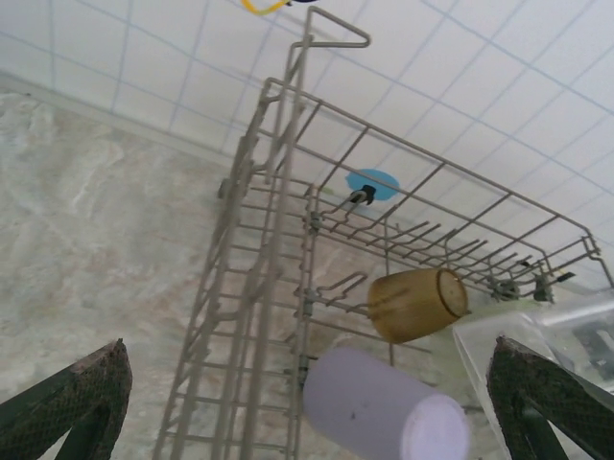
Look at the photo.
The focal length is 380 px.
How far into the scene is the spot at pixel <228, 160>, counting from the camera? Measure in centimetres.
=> 52.9 centimetres
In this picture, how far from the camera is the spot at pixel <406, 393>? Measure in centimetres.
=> 26.4 centimetres
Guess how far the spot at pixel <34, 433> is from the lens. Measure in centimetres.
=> 6.3 centimetres
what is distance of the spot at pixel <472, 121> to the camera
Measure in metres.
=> 0.489 metres
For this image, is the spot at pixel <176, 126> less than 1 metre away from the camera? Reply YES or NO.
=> YES
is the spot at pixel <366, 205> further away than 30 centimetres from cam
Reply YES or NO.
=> YES
